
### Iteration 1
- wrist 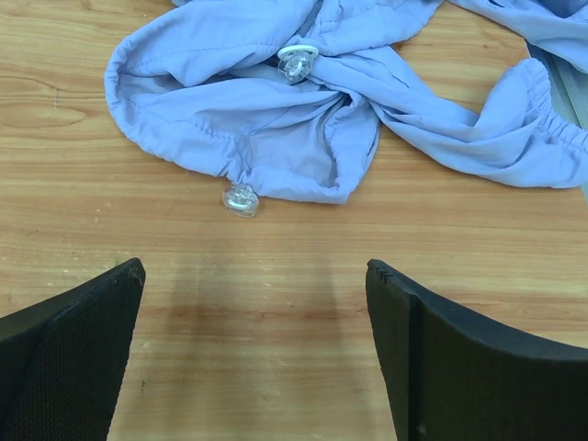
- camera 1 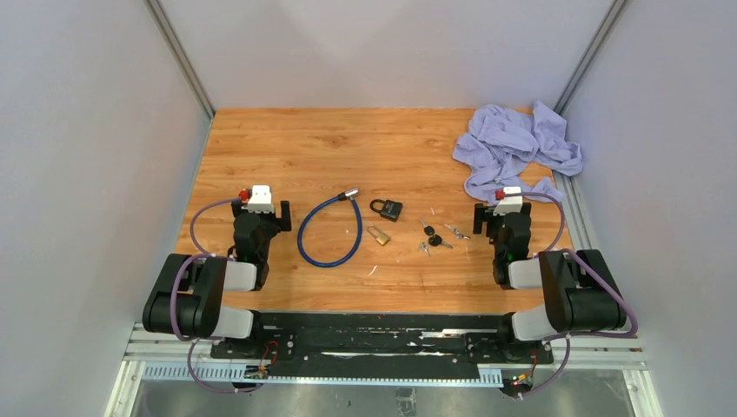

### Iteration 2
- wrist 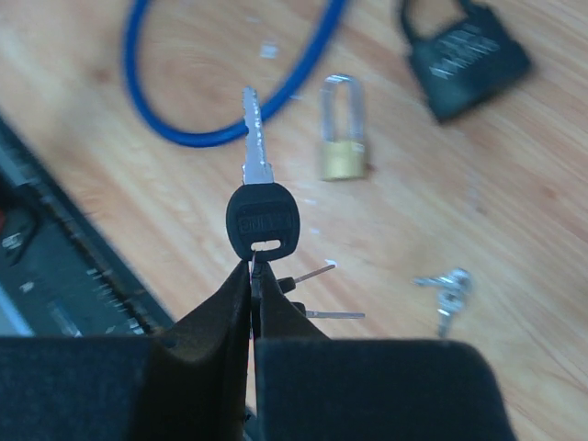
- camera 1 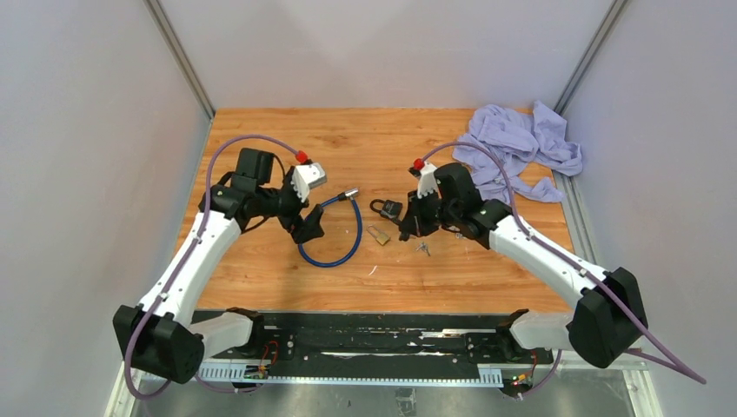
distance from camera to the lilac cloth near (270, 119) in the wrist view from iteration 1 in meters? 0.207
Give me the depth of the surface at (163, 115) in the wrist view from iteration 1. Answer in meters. 0.196

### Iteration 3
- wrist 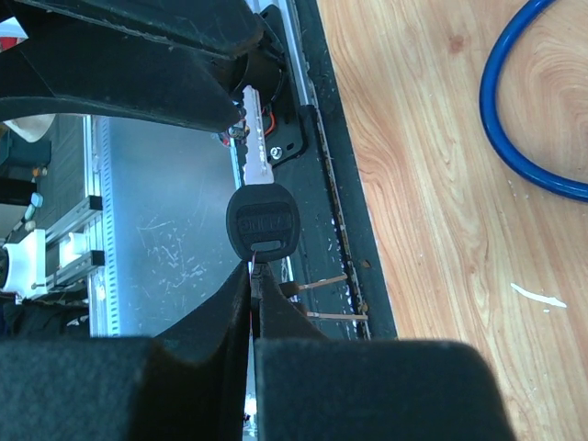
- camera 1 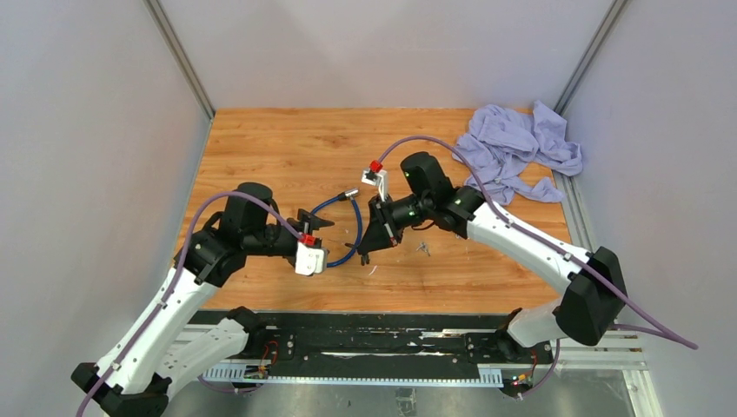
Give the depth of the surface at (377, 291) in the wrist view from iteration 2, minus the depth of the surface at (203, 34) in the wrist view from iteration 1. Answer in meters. 0.079
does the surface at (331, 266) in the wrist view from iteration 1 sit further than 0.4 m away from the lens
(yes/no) No
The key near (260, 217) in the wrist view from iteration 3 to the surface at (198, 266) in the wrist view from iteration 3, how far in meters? 0.413
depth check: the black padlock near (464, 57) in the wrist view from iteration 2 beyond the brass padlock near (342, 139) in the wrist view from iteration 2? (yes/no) No
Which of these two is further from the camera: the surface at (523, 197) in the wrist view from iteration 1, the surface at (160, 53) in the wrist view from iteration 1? surface at (523, 197) in the wrist view from iteration 1
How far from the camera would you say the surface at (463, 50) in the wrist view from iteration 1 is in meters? 0.278
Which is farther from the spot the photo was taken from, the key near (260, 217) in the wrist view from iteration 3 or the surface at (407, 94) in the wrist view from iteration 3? surface at (407, 94) in the wrist view from iteration 3
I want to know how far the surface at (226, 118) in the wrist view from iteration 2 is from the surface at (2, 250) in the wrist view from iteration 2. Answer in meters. 0.313
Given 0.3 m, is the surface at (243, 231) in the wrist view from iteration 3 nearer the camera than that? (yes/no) Yes
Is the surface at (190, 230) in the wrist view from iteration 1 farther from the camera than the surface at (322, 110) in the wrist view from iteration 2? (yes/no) No
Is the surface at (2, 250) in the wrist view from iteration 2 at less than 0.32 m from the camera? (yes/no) No
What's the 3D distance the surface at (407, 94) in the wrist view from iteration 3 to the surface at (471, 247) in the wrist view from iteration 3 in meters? 0.147
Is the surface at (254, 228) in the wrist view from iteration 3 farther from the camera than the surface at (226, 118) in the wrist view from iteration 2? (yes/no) No
